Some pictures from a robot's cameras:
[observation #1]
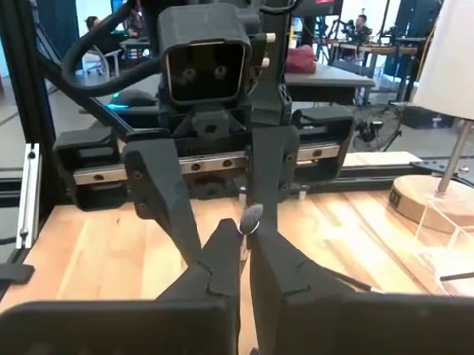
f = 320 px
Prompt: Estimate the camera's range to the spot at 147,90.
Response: About 34.3 inches.

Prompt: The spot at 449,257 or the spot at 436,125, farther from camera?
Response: The spot at 436,125.

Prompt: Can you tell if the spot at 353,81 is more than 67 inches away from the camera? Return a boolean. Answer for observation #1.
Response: False

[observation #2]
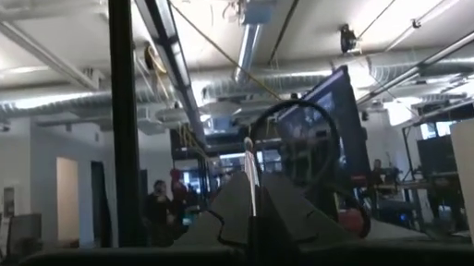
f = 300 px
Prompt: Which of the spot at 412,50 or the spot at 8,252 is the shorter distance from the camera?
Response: The spot at 8,252.

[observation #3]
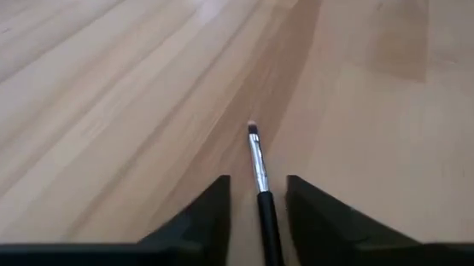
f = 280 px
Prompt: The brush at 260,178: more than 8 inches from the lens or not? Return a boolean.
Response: False

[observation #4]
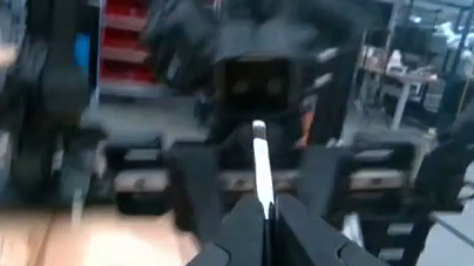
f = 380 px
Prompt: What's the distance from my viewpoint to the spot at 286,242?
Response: About 3.3 inches.

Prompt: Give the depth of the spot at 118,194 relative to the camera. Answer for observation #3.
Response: About 3.2 inches.

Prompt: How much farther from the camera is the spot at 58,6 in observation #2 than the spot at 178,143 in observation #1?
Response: 91.3 inches.

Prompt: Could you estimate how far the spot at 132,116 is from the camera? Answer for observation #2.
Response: About 21.2 inches.

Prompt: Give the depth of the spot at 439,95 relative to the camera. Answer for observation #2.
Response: About 183.2 inches.

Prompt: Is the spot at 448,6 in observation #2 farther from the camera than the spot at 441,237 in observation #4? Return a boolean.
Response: True

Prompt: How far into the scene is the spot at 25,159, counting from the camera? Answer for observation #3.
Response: About 3.5 inches.

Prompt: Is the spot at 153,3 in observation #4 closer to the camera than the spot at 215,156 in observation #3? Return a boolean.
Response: False

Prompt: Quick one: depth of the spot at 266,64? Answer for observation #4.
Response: About 8.5 inches.

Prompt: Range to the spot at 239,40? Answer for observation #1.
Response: About 6.6 inches.

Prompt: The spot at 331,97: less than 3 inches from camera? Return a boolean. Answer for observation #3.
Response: False

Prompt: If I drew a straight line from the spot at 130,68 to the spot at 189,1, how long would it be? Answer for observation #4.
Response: About 158.7 inches.

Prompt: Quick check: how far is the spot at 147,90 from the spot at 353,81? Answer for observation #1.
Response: About 21.8 inches.

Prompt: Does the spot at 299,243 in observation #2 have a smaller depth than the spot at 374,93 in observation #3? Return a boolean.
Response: True

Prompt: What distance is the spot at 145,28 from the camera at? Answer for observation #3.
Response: About 5.3 inches.

